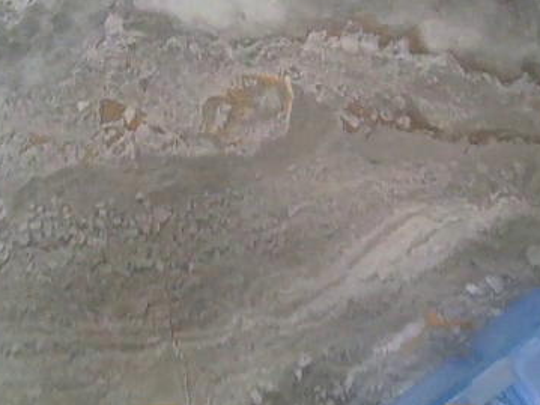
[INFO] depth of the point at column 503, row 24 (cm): 14.7
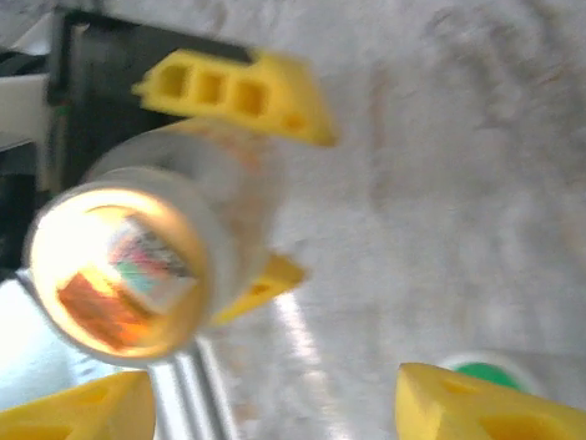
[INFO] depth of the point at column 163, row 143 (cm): 12.1
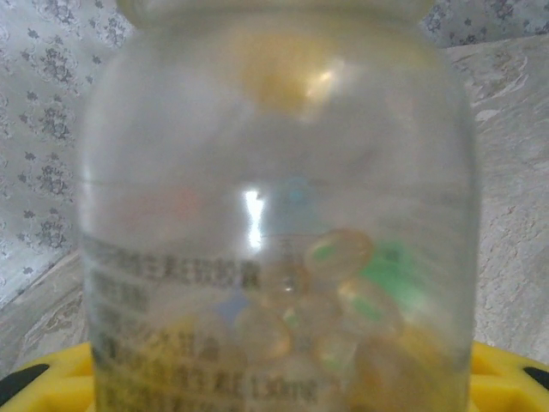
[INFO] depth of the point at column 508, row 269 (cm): 25.8
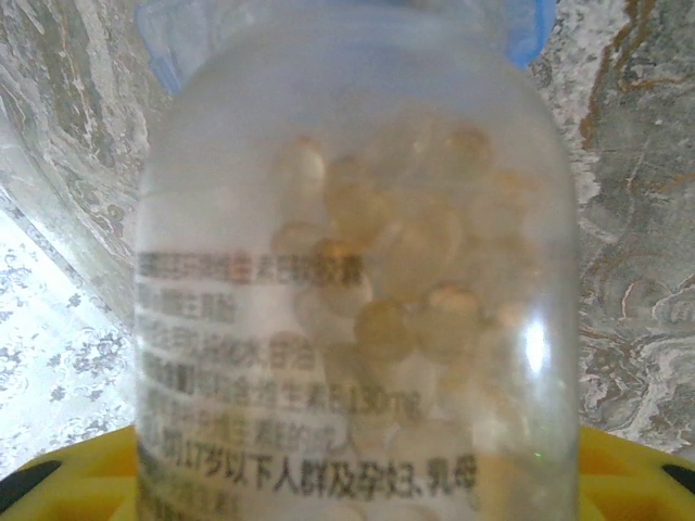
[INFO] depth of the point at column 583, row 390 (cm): 15.5
